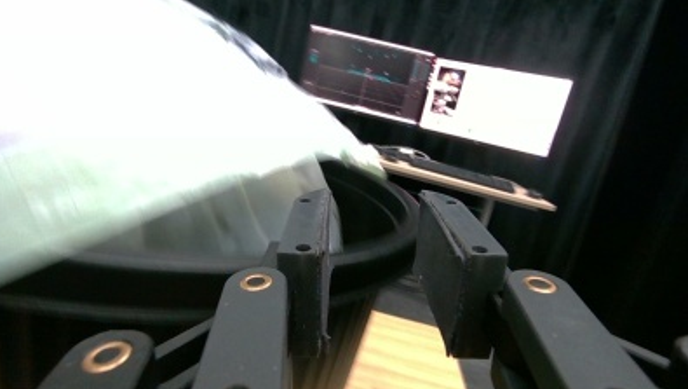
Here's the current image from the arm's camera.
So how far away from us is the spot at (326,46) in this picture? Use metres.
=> 1.80
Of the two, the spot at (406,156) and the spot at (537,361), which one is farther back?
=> spot at (406,156)
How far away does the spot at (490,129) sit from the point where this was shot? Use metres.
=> 1.71
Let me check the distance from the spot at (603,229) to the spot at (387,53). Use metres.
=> 1.16
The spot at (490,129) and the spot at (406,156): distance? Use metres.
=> 0.40
